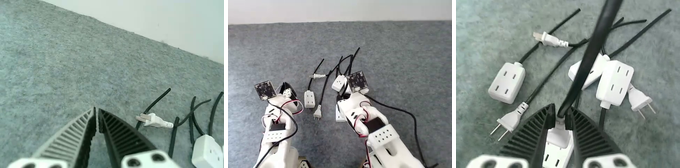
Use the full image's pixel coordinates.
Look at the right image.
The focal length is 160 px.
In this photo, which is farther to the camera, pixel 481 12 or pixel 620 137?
pixel 481 12

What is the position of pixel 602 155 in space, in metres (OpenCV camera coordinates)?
(0.016, 0.036, 0.081)

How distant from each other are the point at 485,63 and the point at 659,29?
267 mm

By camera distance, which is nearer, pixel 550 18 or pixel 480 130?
pixel 480 130

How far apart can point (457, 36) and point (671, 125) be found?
1.139 ft

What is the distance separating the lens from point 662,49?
0.737ft

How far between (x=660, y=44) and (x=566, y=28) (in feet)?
0.466

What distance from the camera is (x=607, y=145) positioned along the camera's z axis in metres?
0.088

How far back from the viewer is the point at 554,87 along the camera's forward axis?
0.704ft

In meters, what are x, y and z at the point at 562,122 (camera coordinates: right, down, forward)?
(-0.008, 0.031, 0.126)

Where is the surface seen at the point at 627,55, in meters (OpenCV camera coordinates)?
(0.080, -0.040, 0.225)

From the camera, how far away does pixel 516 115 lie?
0.194 meters

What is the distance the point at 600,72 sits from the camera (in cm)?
19.5

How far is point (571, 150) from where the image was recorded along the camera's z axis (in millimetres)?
166

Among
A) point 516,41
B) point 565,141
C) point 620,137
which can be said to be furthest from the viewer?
point 516,41

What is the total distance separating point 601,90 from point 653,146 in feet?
0.278

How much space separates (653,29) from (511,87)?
0.725 feet

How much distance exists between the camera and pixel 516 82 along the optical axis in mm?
200

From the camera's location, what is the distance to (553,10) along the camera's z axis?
27.2cm

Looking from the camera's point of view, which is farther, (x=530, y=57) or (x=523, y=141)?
(x=530, y=57)

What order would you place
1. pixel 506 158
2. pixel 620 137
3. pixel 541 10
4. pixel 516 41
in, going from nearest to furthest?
1. pixel 506 158
2. pixel 620 137
3. pixel 516 41
4. pixel 541 10

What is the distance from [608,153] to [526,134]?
4.8 centimetres

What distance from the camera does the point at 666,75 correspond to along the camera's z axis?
209 mm
